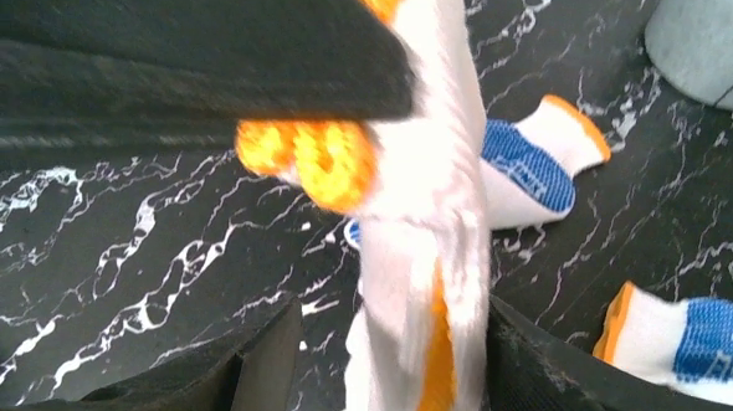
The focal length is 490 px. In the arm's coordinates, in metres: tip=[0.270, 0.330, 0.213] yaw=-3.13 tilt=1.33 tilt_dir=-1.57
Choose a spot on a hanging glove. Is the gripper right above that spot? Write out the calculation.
Hanging glove: at (421, 287)
Spot straight below the gripper: (390, 306)
Error right in the image ≈ 0.006 m
Error up in the image ≈ -0.010 m (measured parallel to the ground, though from here the point appears above the landing spot)
Image right, in the arm's axes = (cos(yaw), sin(yaw)) = (cos(-3.13), sin(-3.13)) = (-1.000, -0.012)
Image up, in the arm's axes = (-sin(yaw), cos(yaw)) = (0.012, -1.000)
Move = error right × image right + error up × image up = 0.006 × (-1.000, -0.012) + (-0.010) × (0.012, -1.000) = (-0.006, 0.010) m
Goal = tip + move = (0.270, 0.330) + (-0.006, 0.010) = (0.264, 0.340) m
Distance to move = √((-0.006)² + 0.010²) = 0.012 m
Lined up (within 0.02 m)? 0.012 < 0.02, so yes
